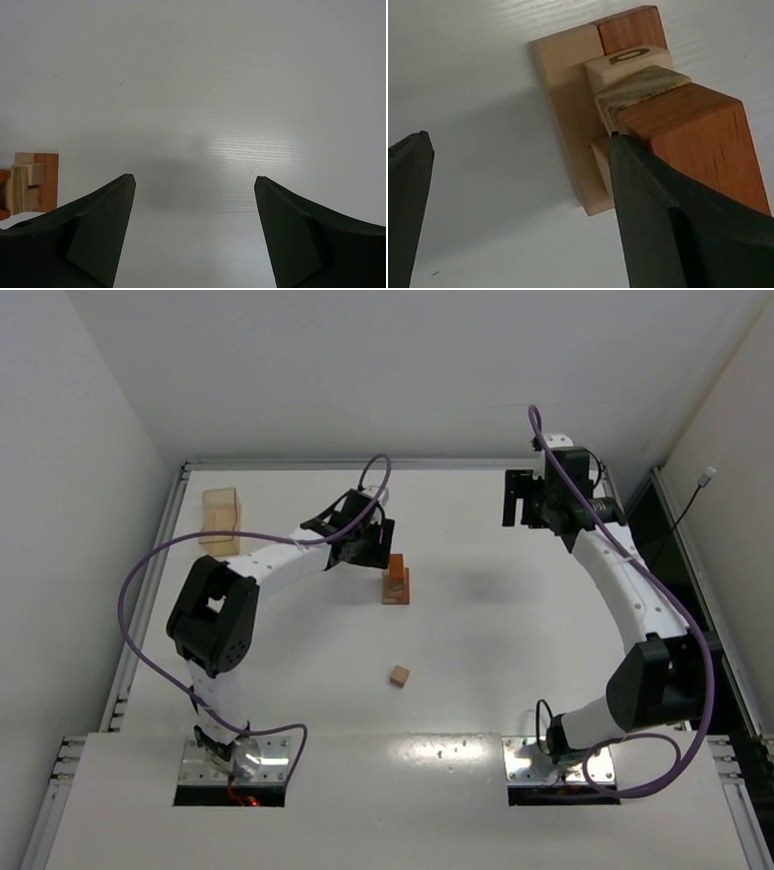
1. In the left-right direction, how far is the tower located at 701,138 from the fingers in centimetres? Answer in a sentence.
Compared with the fingertips, the tower located at 701,138 sits off to the side by 5.2 cm right.
2. Camera distance of the tower located at 701,138 in centimetres? Answer in a sentence.
Seen from the camera, the tower located at 701,138 lies at a depth of 12.9 cm.
